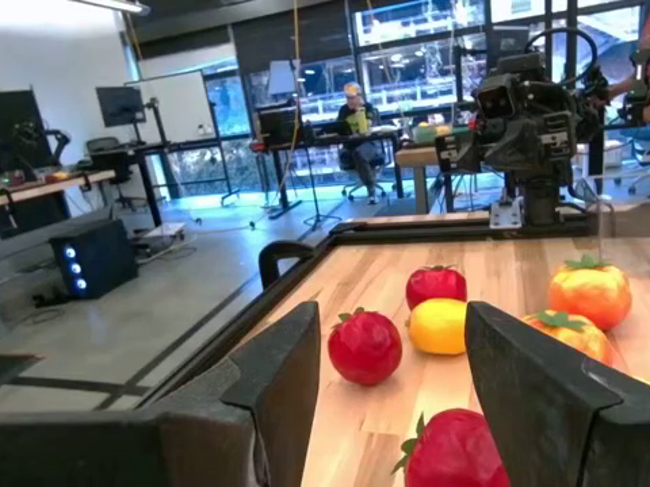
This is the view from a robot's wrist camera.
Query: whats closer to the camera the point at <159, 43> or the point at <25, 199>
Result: point at <25, 199>
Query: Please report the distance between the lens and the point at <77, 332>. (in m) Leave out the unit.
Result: 2.88
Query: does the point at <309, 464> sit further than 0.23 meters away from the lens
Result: yes
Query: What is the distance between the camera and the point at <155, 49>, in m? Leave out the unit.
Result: 5.25
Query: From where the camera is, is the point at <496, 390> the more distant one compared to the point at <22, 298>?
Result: no
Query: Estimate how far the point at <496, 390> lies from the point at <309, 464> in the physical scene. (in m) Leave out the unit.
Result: 0.28
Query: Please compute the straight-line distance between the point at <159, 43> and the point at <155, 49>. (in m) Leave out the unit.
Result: 0.08
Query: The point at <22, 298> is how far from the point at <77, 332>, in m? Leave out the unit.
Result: 1.05
